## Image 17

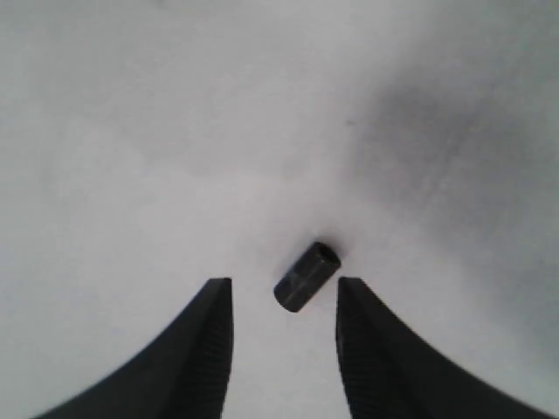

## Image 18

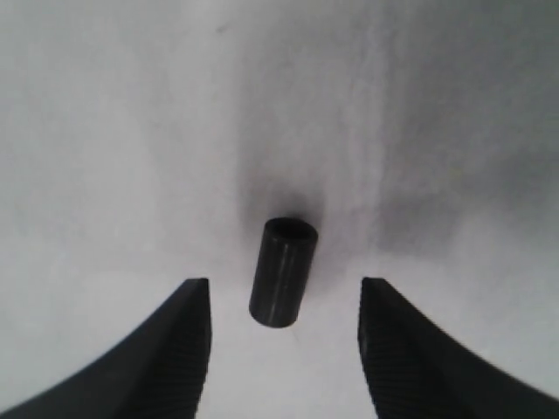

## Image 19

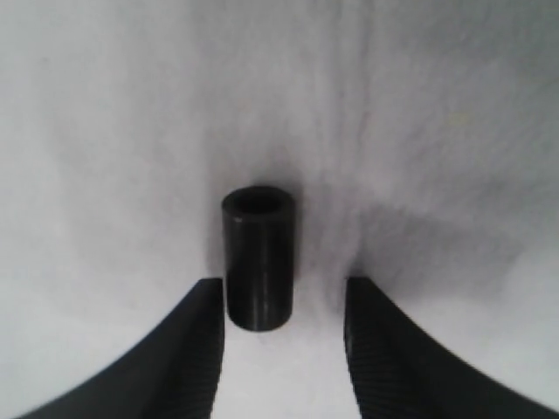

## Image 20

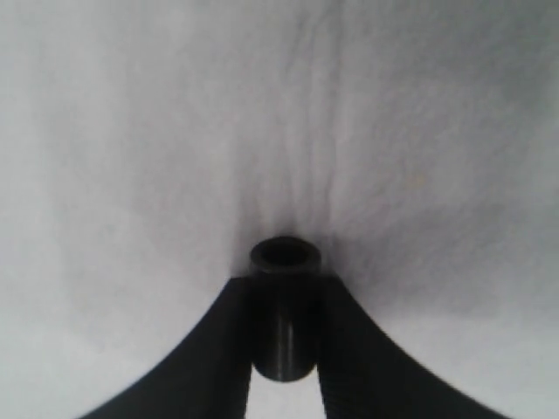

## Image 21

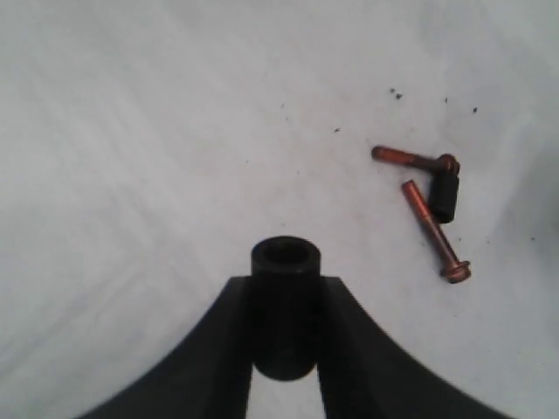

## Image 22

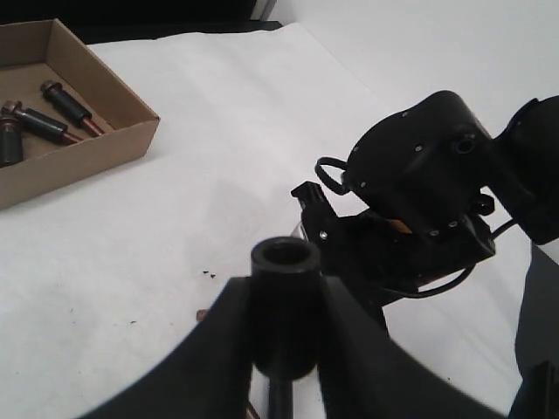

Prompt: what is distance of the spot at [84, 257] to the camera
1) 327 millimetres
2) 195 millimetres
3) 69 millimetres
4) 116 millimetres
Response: 1)

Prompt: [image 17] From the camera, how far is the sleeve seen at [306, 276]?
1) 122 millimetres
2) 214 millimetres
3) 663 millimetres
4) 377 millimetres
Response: 2)

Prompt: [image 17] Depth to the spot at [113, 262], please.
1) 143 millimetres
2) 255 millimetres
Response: 2)

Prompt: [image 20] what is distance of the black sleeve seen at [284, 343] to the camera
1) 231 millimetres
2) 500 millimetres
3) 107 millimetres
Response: 3)

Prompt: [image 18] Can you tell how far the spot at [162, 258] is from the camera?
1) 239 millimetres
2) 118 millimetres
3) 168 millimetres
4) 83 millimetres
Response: 3)

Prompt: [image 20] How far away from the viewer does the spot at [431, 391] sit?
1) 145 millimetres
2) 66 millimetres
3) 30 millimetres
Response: 2)

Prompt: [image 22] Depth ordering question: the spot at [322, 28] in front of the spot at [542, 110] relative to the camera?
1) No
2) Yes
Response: 1)

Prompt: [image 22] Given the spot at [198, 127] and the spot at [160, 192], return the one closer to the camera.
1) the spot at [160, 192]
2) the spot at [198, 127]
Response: 1)

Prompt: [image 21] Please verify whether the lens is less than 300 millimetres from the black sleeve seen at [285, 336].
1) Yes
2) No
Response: 1)

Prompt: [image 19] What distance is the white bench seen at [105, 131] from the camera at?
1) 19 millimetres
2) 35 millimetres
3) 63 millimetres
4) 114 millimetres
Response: 4)

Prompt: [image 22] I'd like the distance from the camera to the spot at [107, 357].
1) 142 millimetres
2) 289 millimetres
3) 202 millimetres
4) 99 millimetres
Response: 2)

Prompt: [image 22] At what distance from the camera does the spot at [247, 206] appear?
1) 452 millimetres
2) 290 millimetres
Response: 1)

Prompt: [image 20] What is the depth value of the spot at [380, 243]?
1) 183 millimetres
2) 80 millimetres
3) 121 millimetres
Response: 3)

